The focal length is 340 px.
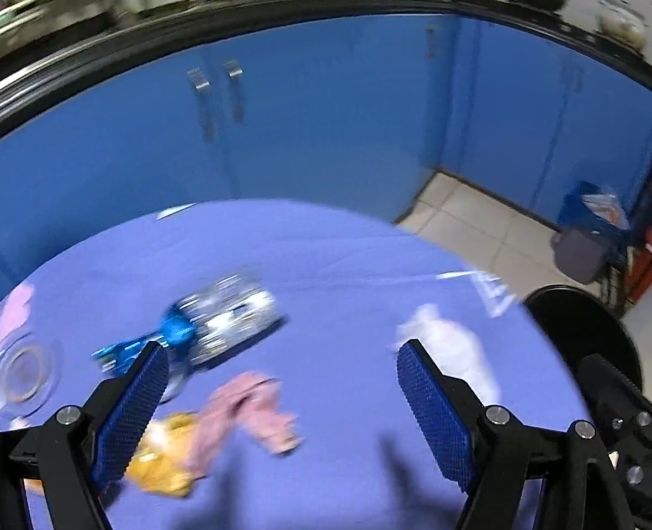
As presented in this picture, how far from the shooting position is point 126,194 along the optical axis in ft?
1.278

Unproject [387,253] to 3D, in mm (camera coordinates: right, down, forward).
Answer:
(55, -10, 298)

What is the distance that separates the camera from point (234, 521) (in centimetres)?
14.9

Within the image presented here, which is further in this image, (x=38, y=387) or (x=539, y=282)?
(x=539, y=282)

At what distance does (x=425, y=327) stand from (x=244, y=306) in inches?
5.13

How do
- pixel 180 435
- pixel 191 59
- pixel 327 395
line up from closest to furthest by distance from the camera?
1. pixel 180 435
2. pixel 327 395
3. pixel 191 59

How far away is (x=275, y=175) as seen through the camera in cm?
61.8

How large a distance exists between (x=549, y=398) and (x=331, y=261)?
8.42 inches

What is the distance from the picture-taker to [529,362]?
0.221 meters

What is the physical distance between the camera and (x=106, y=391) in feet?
0.239

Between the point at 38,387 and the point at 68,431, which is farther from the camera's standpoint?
the point at 38,387

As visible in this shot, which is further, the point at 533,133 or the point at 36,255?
the point at 533,133

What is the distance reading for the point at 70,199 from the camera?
324mm

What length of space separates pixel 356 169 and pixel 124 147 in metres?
0.602

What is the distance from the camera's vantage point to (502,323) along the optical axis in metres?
0.245

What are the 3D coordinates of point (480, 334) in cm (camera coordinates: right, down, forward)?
(12.0, 5.3, 24.0)

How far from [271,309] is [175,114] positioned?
0.315 metres

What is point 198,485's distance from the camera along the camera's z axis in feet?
0.534

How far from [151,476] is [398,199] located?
3.654 ft

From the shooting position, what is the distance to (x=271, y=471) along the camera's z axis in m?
0.173

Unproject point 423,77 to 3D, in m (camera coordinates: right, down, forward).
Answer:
(0.310, -0.556, 0.885)

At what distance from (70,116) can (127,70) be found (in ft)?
0.292

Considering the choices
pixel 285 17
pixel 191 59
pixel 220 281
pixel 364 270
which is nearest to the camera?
pixel 220 281
